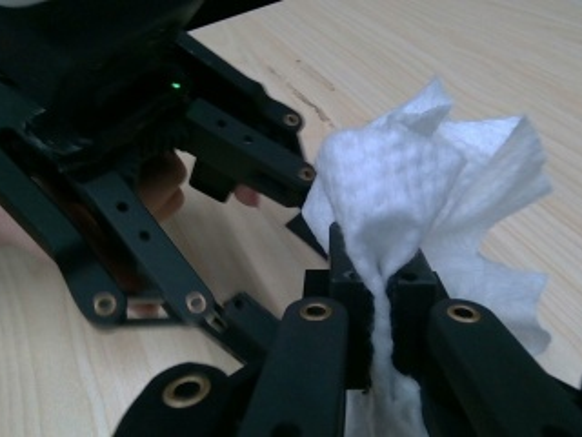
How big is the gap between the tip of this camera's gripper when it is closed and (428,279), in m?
0.036

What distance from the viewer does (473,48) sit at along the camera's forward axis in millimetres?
310

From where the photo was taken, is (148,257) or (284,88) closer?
(148,257)

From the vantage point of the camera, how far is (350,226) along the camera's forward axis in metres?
0.088

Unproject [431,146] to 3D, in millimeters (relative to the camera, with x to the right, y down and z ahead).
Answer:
(32, -16, 87)

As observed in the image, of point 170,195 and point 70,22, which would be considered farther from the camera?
point 170,195

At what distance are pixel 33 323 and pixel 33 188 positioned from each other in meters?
0.127

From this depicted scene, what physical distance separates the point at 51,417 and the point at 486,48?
0.366 m

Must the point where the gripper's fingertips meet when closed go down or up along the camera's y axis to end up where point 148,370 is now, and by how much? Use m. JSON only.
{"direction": "down", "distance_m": 0.058}

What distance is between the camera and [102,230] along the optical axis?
0.117 metres

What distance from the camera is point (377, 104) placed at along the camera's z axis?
277 millimetres

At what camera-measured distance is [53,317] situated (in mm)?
203

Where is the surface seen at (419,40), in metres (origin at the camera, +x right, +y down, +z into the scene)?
(0.109, -0.151, 0.326)

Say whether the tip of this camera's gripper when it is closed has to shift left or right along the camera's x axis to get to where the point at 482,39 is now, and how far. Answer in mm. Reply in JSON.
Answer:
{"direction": "right", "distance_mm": 142}

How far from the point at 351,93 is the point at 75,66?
0.726ft

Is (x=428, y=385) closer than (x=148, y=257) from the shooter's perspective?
Yes

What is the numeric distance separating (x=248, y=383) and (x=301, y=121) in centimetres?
10.5

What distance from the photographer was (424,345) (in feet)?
0.243

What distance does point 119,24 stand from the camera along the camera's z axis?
10.0 cm

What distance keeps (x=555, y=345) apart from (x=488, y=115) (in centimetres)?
16.0

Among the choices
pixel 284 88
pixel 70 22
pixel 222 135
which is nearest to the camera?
pixel 70 22

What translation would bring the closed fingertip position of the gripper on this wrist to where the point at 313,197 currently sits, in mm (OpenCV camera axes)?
(-11, -15, 18)

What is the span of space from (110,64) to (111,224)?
43mm

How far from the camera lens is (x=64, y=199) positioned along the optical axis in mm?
116

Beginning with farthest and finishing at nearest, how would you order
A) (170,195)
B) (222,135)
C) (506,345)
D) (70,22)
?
(170,195) → (222,135) → (70,22) → (506,345)

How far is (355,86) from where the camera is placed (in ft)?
0.969

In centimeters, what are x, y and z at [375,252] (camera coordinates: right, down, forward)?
(1.9, 0.7, 8.6)
